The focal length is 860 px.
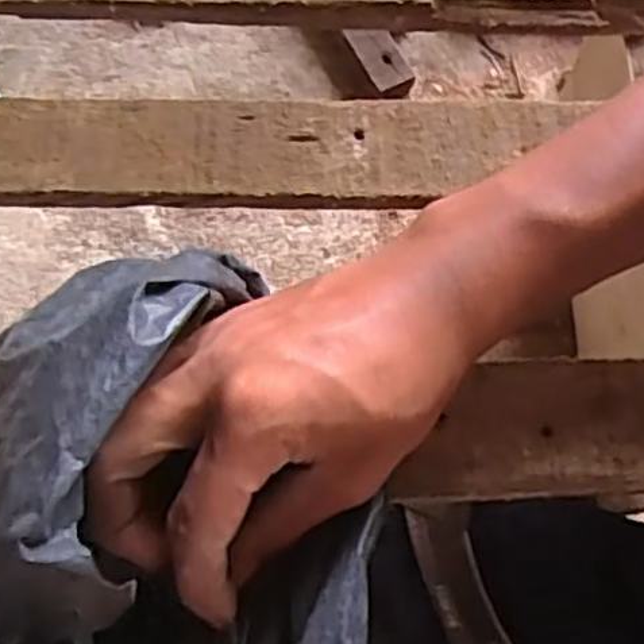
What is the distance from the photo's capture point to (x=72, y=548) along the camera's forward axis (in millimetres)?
260

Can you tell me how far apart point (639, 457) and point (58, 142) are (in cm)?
26.8

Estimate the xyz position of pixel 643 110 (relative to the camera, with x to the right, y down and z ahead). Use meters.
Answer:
(0.113, -0.074, 0.288)

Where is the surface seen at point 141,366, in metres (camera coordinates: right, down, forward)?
(-0.053, 0.011, 0.267)

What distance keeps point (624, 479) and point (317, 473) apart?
0.395 feet

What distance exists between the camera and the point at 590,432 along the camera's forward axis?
33.9 centimetres

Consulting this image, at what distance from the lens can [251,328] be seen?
29.6 centimetres

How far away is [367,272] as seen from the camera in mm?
306

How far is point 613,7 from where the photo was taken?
1.284ft

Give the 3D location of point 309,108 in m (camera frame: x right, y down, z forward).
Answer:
(-0.005, -0.094, 0.370)

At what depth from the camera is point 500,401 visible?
0.341 m

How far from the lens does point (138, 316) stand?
0.895 ft

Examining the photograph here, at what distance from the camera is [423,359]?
28.8 cm

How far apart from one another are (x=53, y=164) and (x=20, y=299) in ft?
0.606

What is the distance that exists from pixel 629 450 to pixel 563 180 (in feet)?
0.373

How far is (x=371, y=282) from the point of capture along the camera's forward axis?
30.2cm

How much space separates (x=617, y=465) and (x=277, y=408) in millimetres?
143

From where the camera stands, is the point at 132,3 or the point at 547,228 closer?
the point at 547,228

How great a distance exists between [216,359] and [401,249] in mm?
74
